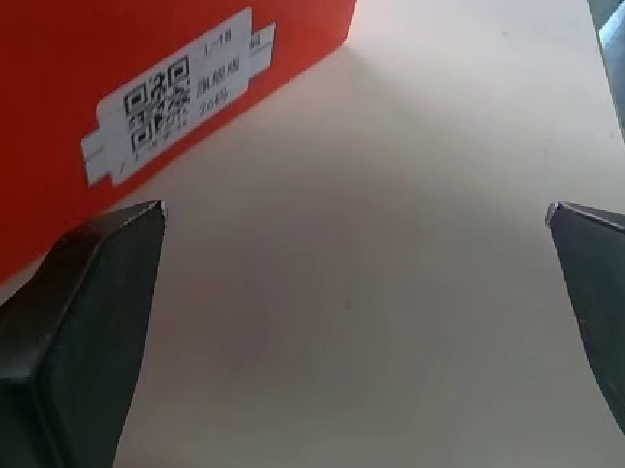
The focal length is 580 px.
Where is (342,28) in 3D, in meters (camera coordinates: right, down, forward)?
(0.009, -0.063, 0.171)

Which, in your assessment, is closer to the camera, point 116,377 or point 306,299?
point 116,377

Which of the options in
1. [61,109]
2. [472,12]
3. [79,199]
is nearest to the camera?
[61,109]

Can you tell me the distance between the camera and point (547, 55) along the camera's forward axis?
0.190 meters

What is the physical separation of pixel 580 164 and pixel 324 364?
0.321ft

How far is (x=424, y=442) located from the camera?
11.2 cm

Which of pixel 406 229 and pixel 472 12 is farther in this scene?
pixel 472 12

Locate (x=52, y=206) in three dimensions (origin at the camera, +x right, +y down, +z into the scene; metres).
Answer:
(-0.054, -0.006, 0.118)

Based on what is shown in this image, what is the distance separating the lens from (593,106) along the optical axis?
17.8 cm

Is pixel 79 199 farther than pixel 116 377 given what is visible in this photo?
Yes

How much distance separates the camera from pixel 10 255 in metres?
0.118

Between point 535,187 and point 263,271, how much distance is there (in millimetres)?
79

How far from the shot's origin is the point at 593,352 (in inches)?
3.58

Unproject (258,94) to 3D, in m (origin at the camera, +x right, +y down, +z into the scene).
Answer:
(-0.015, -0.039, 0.157)

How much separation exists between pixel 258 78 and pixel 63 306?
9.9 centimetres

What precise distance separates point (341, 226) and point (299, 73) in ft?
0.181

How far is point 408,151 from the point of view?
0.157 metres

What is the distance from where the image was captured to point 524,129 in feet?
0.550

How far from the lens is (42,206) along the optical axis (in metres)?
0.116

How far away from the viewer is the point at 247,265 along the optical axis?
0.426ft

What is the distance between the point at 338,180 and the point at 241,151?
0.027 meters

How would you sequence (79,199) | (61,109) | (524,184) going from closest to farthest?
1. (61,109)
2. (79,199)
3. (524,184)

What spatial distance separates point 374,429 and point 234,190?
6.5 cm
